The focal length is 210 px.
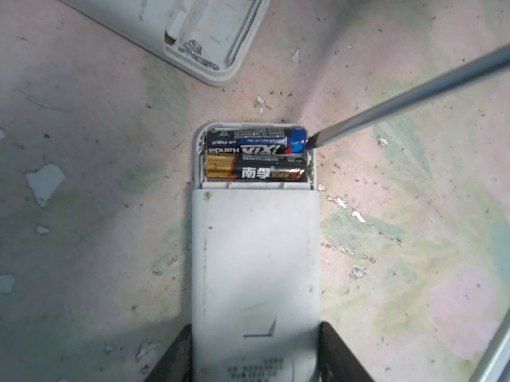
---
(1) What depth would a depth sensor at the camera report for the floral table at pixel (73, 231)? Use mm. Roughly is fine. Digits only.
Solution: 92
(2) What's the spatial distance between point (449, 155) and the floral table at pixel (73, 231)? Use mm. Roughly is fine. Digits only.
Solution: 197
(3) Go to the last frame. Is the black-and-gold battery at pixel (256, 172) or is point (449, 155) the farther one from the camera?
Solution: point (449, 155)
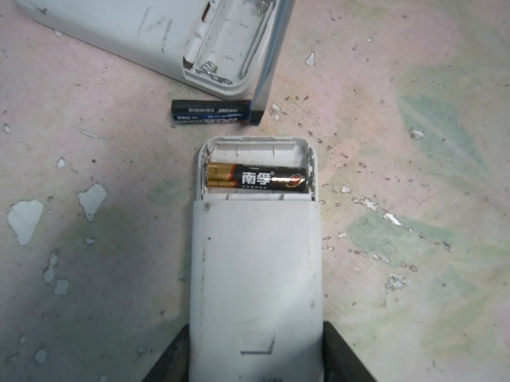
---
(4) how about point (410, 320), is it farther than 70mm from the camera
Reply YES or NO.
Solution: YES.
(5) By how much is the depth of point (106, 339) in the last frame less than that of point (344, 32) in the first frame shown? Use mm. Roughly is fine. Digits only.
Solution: 26
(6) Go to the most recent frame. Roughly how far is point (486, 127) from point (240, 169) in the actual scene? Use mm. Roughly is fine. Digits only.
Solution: 120
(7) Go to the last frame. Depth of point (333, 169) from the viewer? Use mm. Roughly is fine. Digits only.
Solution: 105
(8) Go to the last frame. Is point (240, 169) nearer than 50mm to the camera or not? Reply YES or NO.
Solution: NO.
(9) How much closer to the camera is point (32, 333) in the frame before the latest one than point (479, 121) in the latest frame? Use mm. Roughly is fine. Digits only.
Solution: 21
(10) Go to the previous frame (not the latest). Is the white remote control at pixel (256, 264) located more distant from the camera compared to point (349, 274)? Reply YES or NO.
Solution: NO.
